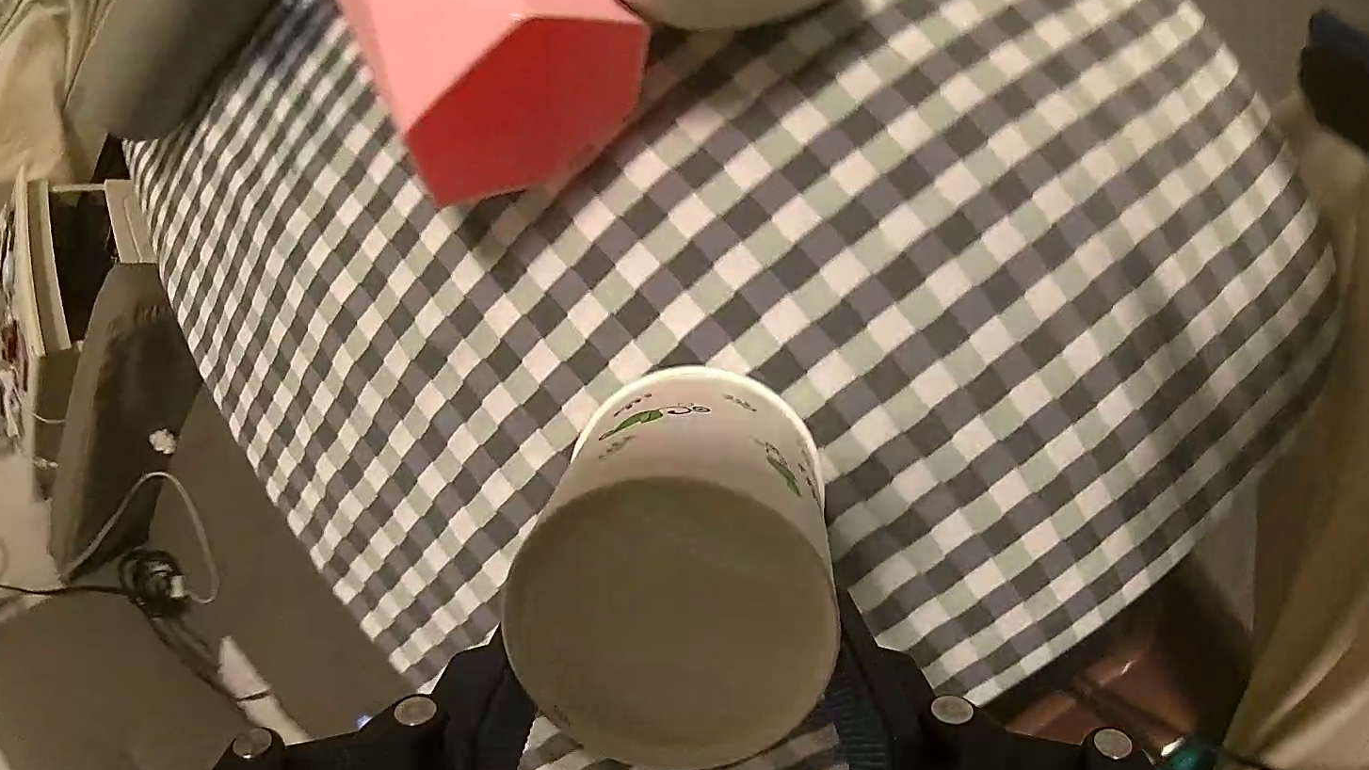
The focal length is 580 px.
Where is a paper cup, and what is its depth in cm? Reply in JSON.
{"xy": [669, 625], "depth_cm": 8.1}
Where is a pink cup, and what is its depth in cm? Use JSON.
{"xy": [507, 65], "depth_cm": 9.5}
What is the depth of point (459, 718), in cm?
7.6
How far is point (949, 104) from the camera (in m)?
0.12
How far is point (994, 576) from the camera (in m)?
0.15
